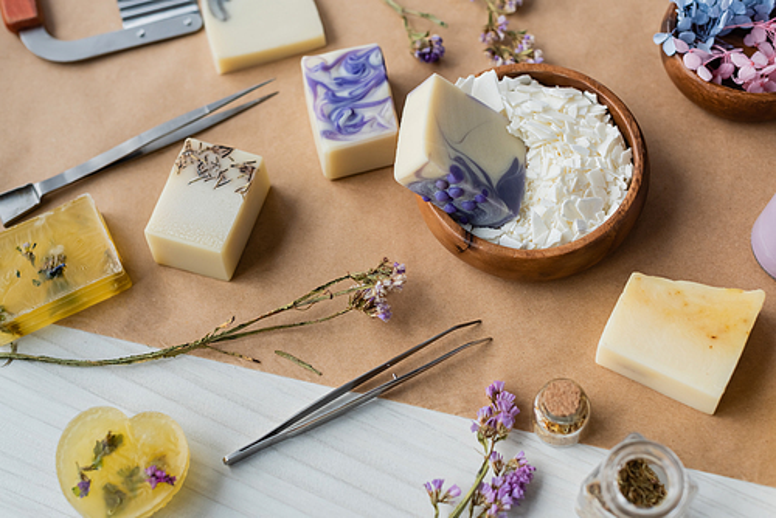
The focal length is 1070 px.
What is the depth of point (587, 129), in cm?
52.8
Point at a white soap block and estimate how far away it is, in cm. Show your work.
Pixel: (679, 337)
Edge pixels: (601, 338), (748, 335)
Size in the image = sqrt((748 - 601)**2 + (338 - 335)**2) = 147 px
True size ~ 6.9 cm
Distance = focal length * true size / size in the image = 1070 * 6.9 / 147 = 50.2 cm
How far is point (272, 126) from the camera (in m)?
0.588
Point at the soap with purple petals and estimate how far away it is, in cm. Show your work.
Pixel: (460, 155)
Edge pixels: (410, 92), (511, 217)
Size in the image = sqrt((511 - 410)**2 + (217 - 92)**2) = 161 px
True size ~ 7.6 cm
Distance = focal length * true size / size in the image = 1070 * 7.6 / 161 = 50.5 cm
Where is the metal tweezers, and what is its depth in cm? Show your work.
Pixel: (326, 400)
Edge pixels: (224, 462), (478, 323)
Size in the image = sqrt((478 - 224)**2 + (462 - 323)**2) = 290 px
True size ~ 13.8 cm
Distance = focal length * true size / size in the image = 1070 * 13.8 / 290 = 50.9 cm
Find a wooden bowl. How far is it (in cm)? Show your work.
Pixel: (575, 248)
Edge pixels: (494, 273), (627, 109)
Size in the image = sqrt((627 - 494)**2 + (273 - 109)**2) = 211 px
True size ~ 10.1 cm
Distance = focal length * true size / size in the image = 1070 * 10.1 / 211 = 51.2 cm
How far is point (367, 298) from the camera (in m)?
0.528
